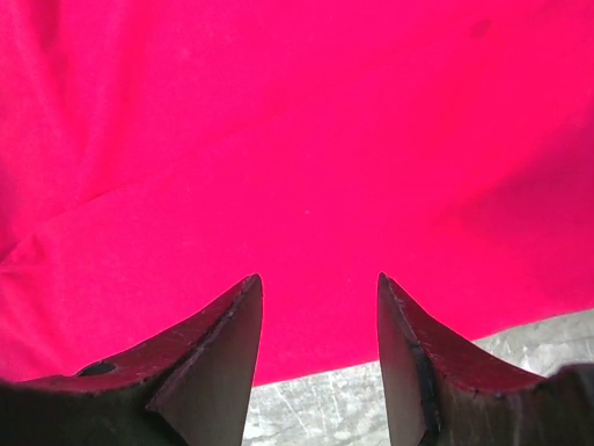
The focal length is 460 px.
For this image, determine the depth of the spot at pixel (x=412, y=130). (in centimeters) 20.5 centimeters
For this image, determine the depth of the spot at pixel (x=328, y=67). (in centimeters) 21.4 centimeters
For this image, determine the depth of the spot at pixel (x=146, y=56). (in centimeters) 24.7 centimeters
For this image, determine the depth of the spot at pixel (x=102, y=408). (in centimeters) 5.1 centimeters
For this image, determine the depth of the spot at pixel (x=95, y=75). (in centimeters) 26.1 centimeters
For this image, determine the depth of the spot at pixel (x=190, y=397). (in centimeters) 8.0 centimeters
